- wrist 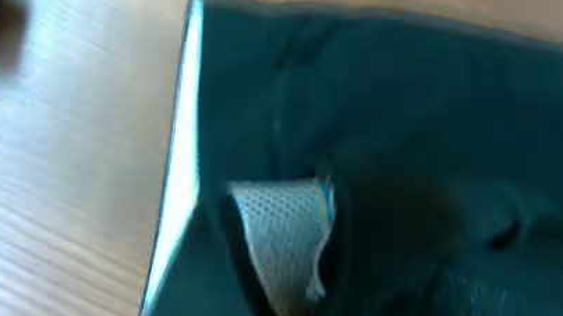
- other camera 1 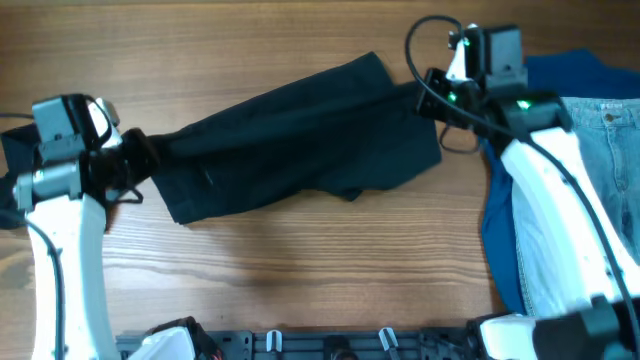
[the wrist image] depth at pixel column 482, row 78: 304 mm
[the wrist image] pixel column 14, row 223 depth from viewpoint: 249 mm
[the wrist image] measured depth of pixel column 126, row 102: 259 mm
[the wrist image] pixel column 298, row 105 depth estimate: 268 mm
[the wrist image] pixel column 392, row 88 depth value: 285 mm
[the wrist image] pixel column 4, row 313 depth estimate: 252 mm
